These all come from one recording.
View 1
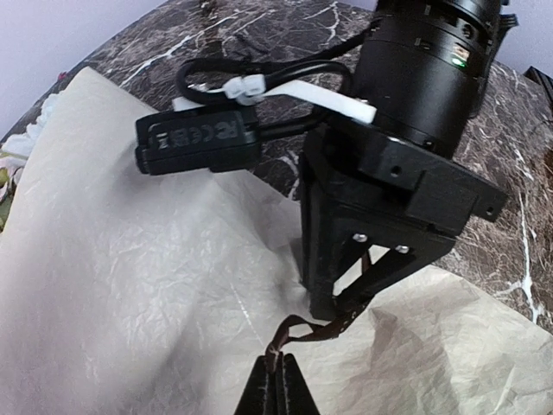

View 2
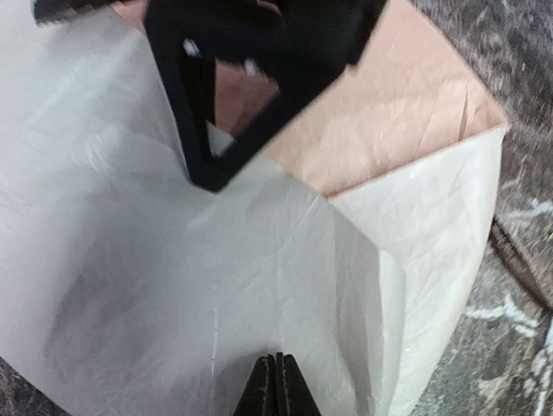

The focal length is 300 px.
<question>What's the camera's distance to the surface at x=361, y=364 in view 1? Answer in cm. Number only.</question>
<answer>15.0</answer>
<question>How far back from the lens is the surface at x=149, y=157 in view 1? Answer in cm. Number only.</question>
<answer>10.8</answer>
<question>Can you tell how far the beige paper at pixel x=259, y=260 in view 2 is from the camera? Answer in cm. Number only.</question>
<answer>13.3</answer>
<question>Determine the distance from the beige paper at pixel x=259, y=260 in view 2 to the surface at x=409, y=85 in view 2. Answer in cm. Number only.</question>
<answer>12.1</answer>
